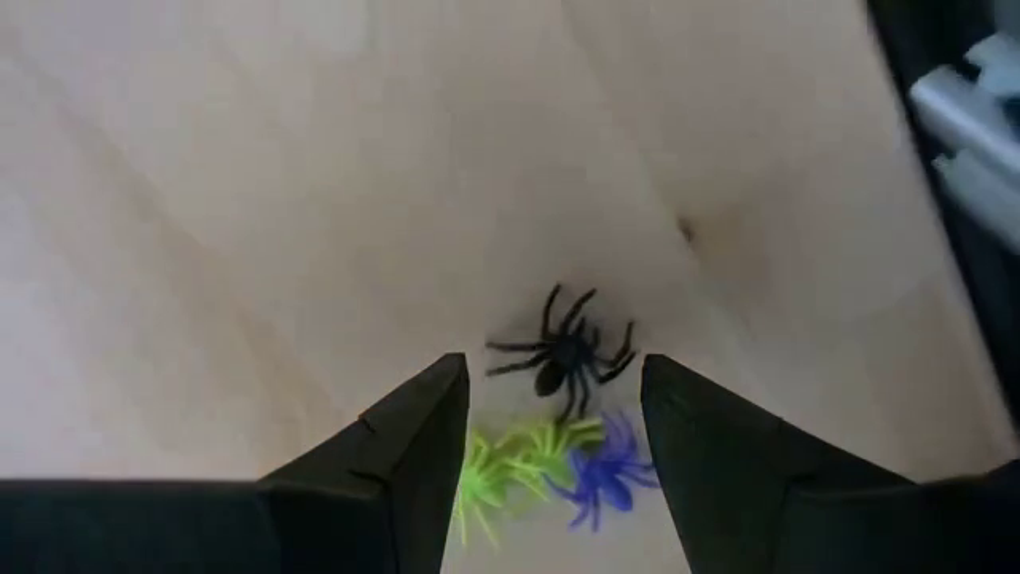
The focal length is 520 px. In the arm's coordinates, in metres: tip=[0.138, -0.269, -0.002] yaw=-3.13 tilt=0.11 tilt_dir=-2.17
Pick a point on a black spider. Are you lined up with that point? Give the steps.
Black spider: pixel (564, 349)
Spot straight below the gripper: (553, 359)
Gap right in the picture ≈ 0.003 m
Gap up in the picture ≈ 0.002 m
Picture right, in the arm's axes = (cos(yaw), sin(yaw)) = (cos(-3.13), sin(-3.13)) = (-1.000, -0.012)
Picture up, in the arm's axes = (-sin(yaw), cos(yaw)) = (0.012, -1.000)
Move = gap right · picture right + gap up · picture up = 0.003 · (-1.000, -0.012) + 0.002 · (0.012, -1.000) = (-0.003, -0.002) m
Target = tip + move = (0.138, -0.269) + (-0.003, -0.002) = (0.135, -0.271) m
Distance to move = √((-0.003)² + (-0.002)²) = 0.004 m
Lined up (within 0.02 m)? 0.004 < 0.02, so yes
